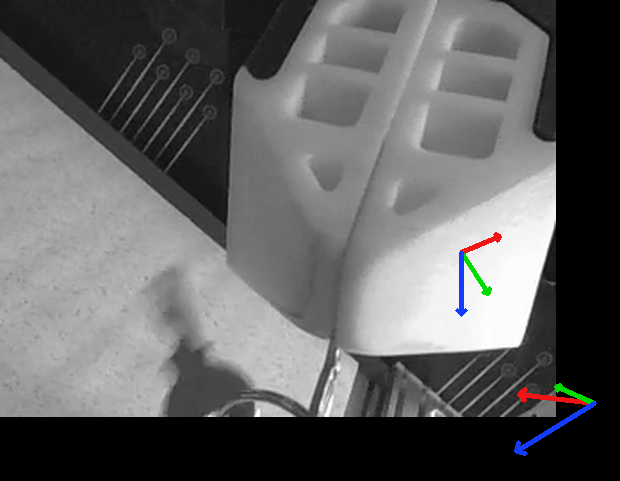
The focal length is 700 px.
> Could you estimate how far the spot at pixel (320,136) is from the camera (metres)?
0.096
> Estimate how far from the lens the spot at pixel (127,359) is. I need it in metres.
0.558
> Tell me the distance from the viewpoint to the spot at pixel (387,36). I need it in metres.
0.110
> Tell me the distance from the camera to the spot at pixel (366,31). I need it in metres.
0.111
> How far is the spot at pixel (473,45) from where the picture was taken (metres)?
0.113
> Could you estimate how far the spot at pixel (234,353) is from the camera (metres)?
0.654
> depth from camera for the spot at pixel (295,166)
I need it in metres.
0.092
